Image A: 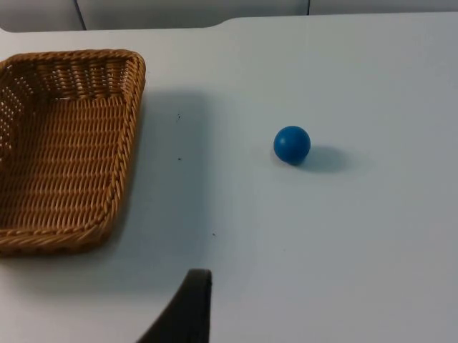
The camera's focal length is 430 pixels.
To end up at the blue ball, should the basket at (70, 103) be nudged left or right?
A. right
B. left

A

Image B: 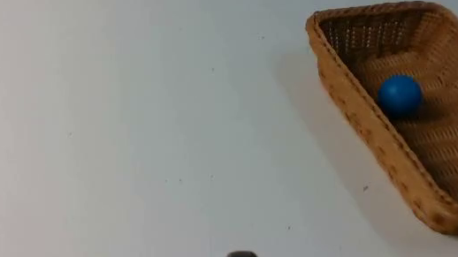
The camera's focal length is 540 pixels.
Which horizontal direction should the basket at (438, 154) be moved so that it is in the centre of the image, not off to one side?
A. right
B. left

B

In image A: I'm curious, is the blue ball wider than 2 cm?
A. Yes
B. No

A

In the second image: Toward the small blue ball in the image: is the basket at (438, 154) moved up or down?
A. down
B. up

B

